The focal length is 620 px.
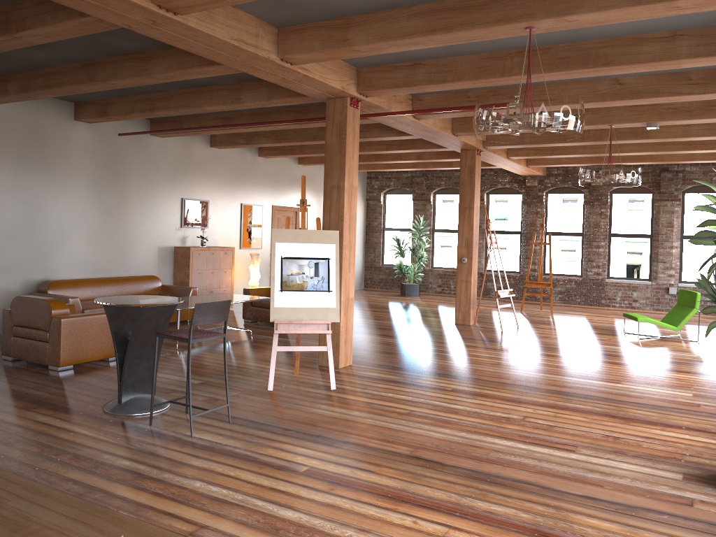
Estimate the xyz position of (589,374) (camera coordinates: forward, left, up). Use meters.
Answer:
(7.16, -2.68, -1.56)

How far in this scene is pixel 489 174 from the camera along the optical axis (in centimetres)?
1561

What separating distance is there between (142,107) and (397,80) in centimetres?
394

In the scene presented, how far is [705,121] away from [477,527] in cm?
675

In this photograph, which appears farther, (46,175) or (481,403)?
(46,175)

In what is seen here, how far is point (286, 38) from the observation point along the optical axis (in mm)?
5610

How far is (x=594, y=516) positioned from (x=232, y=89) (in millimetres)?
6277

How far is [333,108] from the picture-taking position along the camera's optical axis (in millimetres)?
7087

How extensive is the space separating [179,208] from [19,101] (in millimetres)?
3674

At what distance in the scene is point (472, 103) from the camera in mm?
7795

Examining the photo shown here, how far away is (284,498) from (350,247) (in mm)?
3874

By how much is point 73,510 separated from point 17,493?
28 centimetres

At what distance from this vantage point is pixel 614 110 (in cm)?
833

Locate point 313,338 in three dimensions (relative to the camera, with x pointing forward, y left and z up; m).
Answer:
(8.98, 0.64, -1.43)

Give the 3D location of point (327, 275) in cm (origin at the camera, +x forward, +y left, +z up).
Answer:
(631, 31, -36)

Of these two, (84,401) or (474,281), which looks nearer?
(84,401)

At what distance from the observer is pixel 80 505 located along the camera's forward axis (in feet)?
7.10

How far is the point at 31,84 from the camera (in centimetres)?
748

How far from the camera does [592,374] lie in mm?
7163

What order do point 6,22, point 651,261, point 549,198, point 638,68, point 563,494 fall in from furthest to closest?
point 549,198
point 651,261
point 638,68
point 6,22
point 563,494

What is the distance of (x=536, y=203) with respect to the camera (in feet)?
49.5

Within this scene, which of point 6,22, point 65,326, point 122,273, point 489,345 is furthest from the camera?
point 122,273

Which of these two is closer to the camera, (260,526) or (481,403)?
(260,526)
